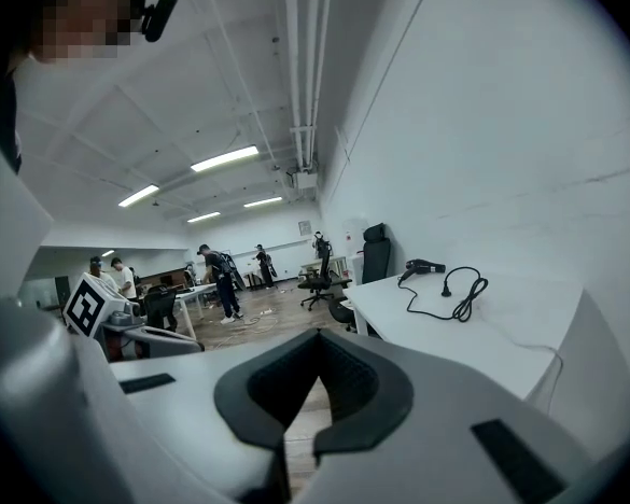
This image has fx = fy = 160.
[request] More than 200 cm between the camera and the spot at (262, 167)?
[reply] yes
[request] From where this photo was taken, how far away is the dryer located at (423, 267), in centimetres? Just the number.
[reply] 83.1
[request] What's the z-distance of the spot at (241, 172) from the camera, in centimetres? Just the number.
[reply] 385.5
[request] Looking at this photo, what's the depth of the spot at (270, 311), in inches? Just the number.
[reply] 122.7
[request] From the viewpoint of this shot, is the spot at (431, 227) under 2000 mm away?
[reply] yes
